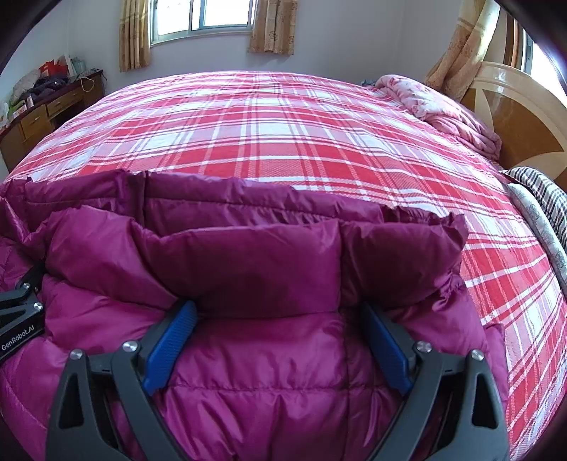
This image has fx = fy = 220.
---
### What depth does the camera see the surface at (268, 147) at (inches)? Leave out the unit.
9.5

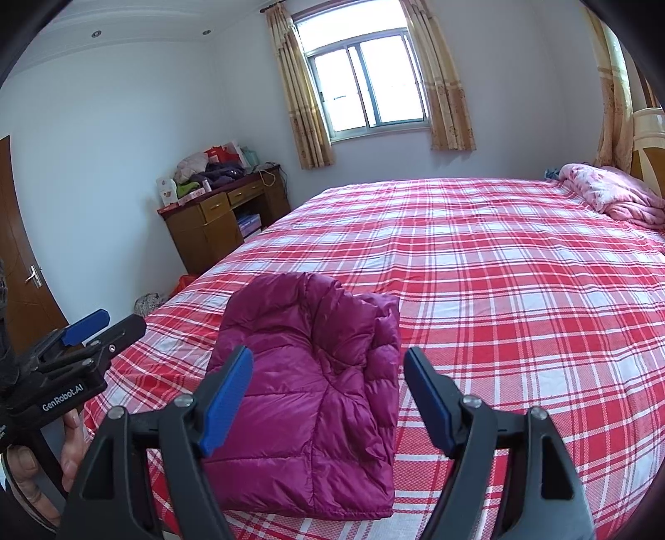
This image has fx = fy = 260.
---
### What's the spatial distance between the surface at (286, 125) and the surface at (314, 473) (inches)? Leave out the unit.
105.7

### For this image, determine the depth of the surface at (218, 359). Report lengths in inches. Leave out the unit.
11.4

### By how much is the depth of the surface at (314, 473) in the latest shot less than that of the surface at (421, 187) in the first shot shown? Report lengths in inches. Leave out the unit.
2.9

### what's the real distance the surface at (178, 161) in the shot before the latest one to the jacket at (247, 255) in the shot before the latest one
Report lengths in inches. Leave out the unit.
7.4

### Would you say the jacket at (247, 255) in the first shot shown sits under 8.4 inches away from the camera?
yes

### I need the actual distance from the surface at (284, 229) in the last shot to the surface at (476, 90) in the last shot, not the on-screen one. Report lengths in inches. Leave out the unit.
76.5

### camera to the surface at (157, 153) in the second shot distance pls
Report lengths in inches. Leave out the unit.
67.3

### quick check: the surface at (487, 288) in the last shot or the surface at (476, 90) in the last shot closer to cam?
surface at (487, 288) in the last shot

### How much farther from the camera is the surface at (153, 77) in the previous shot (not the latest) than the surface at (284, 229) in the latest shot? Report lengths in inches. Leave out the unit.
15.6

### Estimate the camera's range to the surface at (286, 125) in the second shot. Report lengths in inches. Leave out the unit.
85.7

